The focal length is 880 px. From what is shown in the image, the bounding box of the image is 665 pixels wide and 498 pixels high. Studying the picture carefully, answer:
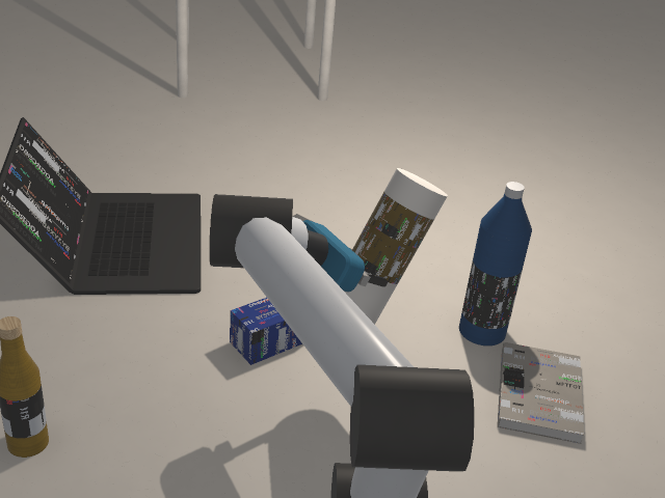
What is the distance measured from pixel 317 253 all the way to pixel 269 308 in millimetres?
295

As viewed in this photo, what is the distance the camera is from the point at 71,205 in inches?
70.23

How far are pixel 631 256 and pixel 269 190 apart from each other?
2.642 feet

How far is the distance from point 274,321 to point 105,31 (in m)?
1.57

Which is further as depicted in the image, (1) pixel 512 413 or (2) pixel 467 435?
(1) pixel 512 413

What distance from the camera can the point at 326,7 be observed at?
89.57 inches

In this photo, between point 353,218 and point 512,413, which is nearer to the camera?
point 512,413

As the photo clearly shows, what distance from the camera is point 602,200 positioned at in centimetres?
208.3

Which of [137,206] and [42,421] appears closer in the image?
[42,421]

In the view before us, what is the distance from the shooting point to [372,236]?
1325mm

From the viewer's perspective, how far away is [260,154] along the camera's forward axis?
2.14m

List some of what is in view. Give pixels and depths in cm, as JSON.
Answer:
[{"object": "book", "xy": [540, 393], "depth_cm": 147.7}, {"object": "bottle", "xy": [496, 269], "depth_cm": 150.8}]

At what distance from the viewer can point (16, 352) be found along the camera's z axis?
1.21 m

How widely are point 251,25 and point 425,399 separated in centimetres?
223.5

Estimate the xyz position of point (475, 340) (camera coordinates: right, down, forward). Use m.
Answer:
(0.260, 0.167, 1.601)

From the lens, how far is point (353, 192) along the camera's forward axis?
2.02 metres

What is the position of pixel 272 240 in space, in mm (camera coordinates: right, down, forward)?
(-76, -11, 1114)

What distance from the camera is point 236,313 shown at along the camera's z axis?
4.936 feet
